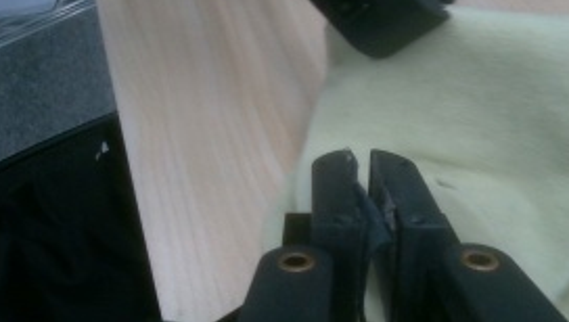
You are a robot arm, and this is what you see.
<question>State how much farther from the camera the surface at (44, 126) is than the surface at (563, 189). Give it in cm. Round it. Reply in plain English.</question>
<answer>Roughly 85 cm.</answer>
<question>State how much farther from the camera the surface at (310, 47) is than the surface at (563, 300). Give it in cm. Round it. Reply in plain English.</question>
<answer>Roughly 8 cm.</answer>
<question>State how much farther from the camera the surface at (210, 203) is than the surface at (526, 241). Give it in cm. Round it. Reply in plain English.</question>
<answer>Roughly 6 cm.</answer>
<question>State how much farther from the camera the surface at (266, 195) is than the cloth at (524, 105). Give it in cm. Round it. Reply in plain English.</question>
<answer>Roughly 4 cm.</answer>
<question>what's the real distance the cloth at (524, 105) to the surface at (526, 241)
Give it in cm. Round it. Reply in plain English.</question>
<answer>That's roughly 4 cm.</answer>
